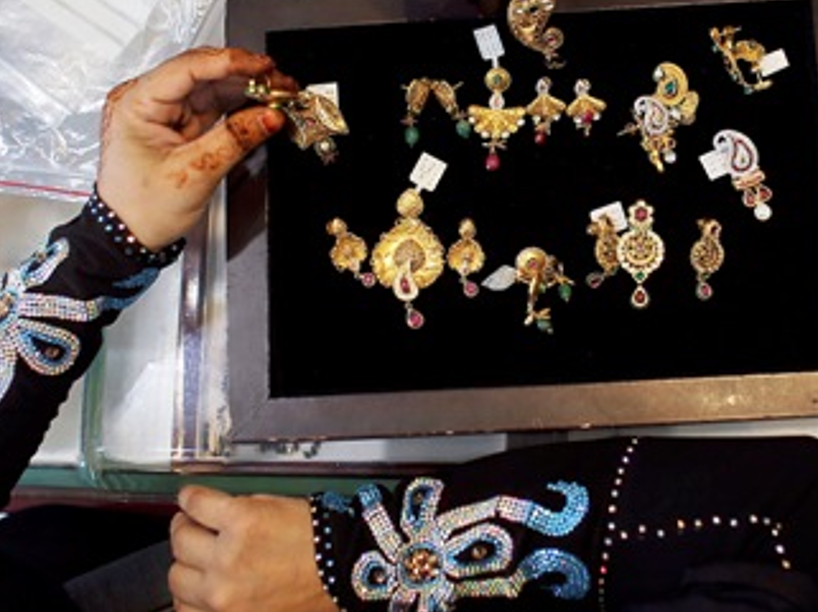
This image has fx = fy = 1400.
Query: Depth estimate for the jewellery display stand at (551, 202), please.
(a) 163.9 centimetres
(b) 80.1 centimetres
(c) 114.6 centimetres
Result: b
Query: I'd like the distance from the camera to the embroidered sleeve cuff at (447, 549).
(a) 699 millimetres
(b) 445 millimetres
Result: a
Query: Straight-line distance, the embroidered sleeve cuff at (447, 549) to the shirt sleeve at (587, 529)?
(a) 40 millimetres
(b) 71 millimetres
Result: b
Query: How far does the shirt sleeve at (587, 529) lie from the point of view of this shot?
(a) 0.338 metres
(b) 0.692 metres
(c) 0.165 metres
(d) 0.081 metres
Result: b
